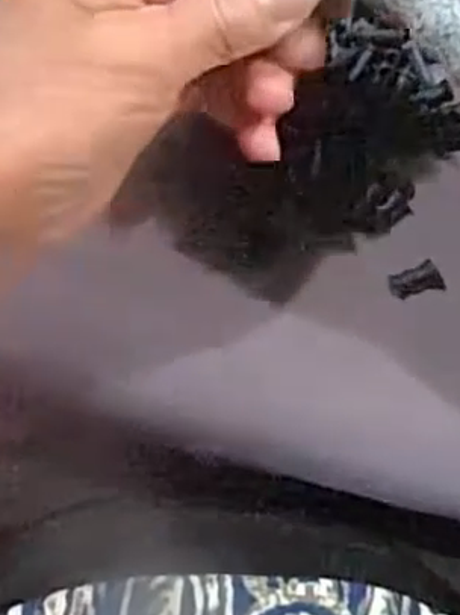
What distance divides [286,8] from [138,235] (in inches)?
4.20

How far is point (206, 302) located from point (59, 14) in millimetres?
127

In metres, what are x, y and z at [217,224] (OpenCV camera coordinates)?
(-0.005, -0.029, 0.315)

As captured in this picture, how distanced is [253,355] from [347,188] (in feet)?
0.218

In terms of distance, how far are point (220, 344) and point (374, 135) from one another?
91 millimetres

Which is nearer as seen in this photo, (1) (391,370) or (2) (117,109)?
(2) (117,109)

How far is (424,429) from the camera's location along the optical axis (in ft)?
1.028

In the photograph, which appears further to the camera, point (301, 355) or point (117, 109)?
point (301, 355)

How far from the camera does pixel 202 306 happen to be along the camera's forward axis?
317mm

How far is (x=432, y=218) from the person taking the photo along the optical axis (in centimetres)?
32.1

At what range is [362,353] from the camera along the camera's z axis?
31.6 cm

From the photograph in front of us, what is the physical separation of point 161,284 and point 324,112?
0.083m

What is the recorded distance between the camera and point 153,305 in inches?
12.44

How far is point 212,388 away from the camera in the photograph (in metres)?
0.317

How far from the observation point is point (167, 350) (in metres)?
0.316

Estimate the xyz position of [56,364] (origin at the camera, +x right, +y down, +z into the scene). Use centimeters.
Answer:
(-5.9, 1.9, 31.0)

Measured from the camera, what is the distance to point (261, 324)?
0.317 meters

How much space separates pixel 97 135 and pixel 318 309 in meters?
0.126

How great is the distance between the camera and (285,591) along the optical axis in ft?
1.040

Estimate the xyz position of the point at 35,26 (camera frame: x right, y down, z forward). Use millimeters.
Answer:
(-49, -70, 217)

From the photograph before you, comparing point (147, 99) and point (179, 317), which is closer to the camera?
point (147, 99)
